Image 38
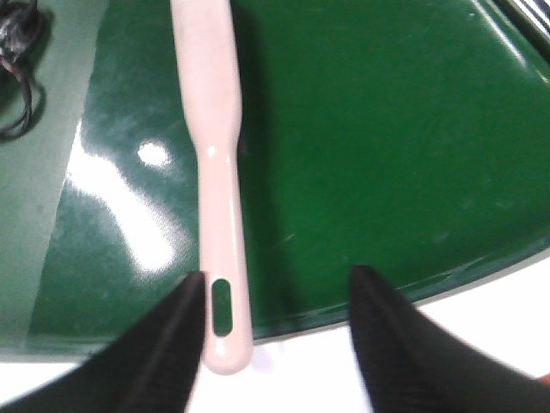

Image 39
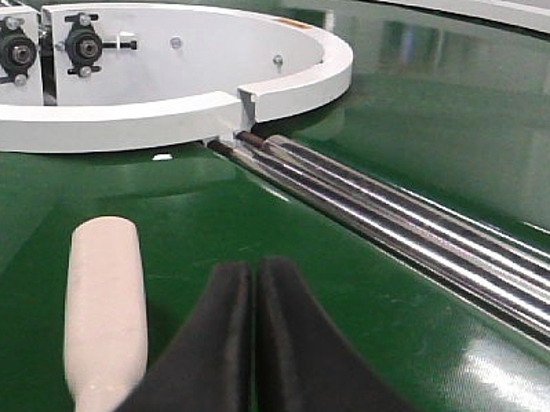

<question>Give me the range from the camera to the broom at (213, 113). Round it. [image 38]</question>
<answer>11 inches</answer>
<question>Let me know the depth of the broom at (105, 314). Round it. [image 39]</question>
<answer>13 inches</answer>
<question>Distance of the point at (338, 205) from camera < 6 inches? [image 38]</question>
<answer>No</answer>
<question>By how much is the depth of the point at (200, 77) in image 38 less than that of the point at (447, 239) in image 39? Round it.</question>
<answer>11 inches</answer>
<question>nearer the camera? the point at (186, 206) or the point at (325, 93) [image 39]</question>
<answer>The point at (186, 206)</answer>
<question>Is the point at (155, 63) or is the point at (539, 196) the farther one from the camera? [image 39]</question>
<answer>The point at (155, 63)</answer>
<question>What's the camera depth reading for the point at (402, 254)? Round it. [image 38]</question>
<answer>12 inches</answer>
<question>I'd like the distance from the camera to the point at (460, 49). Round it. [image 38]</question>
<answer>14 inches</answer>
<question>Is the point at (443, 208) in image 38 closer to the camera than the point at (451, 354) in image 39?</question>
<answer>Yes</answer>
